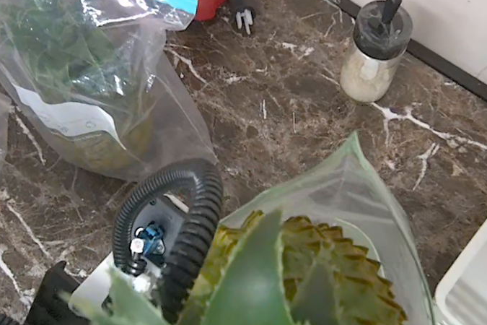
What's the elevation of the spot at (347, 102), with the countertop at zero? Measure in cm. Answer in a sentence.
It's 0.0cm up.
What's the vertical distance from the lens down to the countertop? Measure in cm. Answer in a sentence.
It's 54.0cm up.
